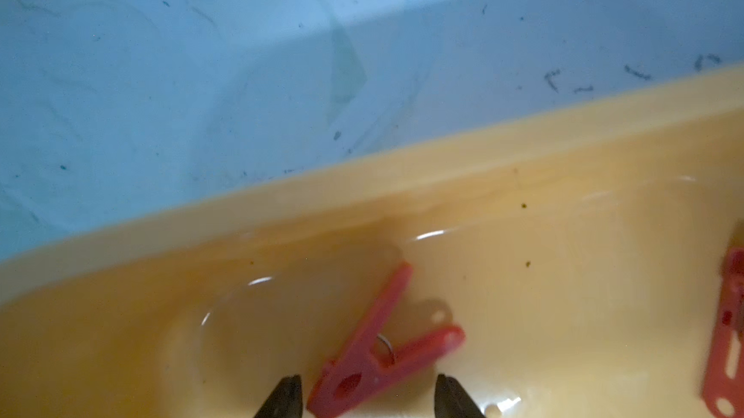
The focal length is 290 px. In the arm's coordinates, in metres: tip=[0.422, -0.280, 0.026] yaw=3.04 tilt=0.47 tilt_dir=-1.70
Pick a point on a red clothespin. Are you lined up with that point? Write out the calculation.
Red clothespin: at (361, 373)
Spot straight below the gripper: (369, 375)
Gap right in the picture ≈ -0.002 m
Gap up in the picture ≈ 0.001 m
Picture right, in the arm's axes = (cos(yaw), sin(yaw)) = (cos(3.04), sin(3.04)) = (-0.995, 0.101)
Picture up, in the arm's axes = (-sin(yaw), cos(yaw)) = (-0.101, -0.995)
Move = gap right * picture right + gap up * picture up = -0.002 * (-0.995, 0.101) + 0.001 * (-0.101, -0.995) = (0.002, -0.001) m
New position = tip + move = (0.422, -0.280) + (0.002, -0.001) = (0.424, -0.281) m
Distance to move = sqrt(0.002^2 + (-0.001)^2) = 0.002 m
Lined up (within 0.02 m)? 0.002 < 0.02, so yes
